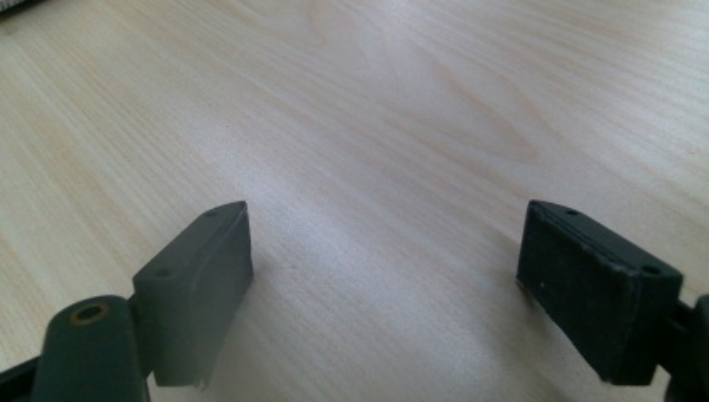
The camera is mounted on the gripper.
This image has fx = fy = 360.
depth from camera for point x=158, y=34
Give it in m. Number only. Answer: 0.156
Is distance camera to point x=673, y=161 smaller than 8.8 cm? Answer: No
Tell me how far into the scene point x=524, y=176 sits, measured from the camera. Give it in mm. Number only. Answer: 119
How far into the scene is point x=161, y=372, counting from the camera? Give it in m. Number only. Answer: 0.063
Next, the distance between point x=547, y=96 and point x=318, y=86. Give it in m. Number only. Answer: 0.087
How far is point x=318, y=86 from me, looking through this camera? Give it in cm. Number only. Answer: 14.0
